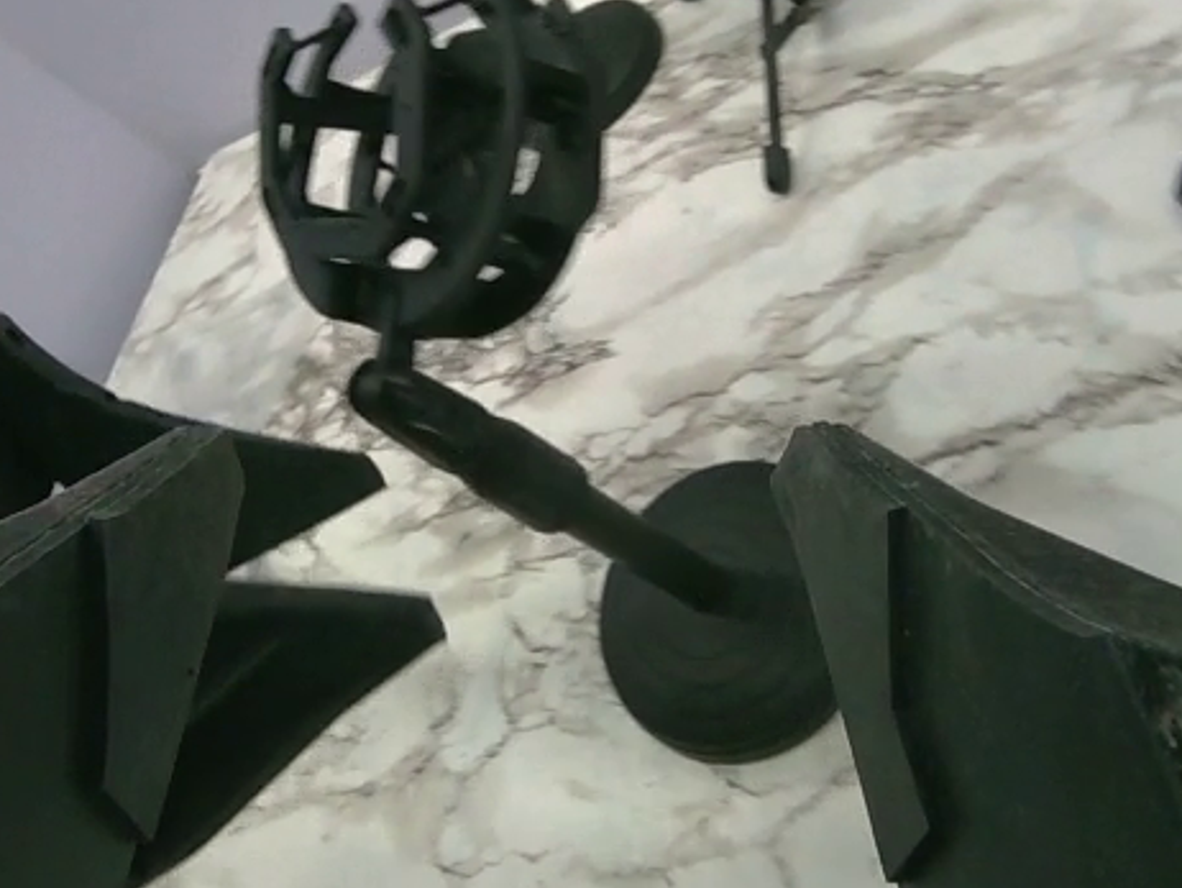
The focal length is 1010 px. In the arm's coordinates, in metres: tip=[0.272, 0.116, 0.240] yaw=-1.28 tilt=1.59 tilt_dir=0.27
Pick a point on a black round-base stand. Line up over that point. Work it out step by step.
Black round-base stand: at (725, 687)
Going straight down, the gripper lands at: (1018, 807)
Error right in the picture ≈ -0.080 m
Error up in the picture ≈ 0.051 m
Picture right, in the arm's axes = (cos(yaw), sin(yaw)) = (cos(-1.28), sin(-1.28)) = (0.287, -0.958)
Picture up, in the arm's axes = (-sin(yaw), cos(yaw)) = (0.958, 0.287)
Move = error right × picture right + error up × picture up = -0.080 × (0.287, -0.958) + 0.051 × (0.958, 0.287) = (0.026, 0.091) m
Goal = tip + move = (0.272, 0.116) + (0.026, 0.091) = (0.298, 0.207) m
Distance to move = √(0.026² + 0.091²) = 0.095 m
Already lined up (within 0.02 m)? 0.095 ≥ 0.02, so no
